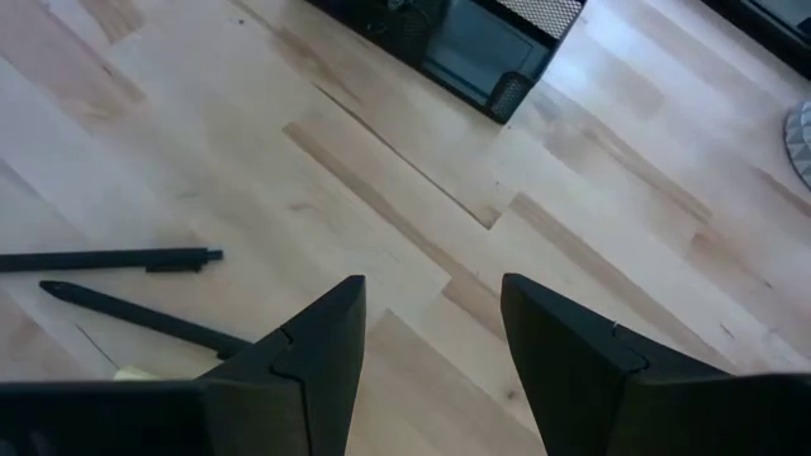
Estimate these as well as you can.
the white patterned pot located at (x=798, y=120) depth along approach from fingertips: 11.0 inches
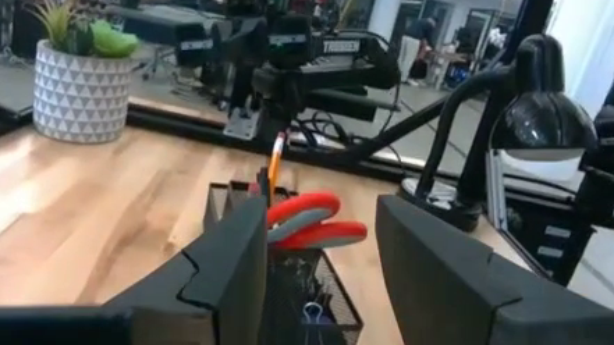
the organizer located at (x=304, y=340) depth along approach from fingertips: 5.7 inches
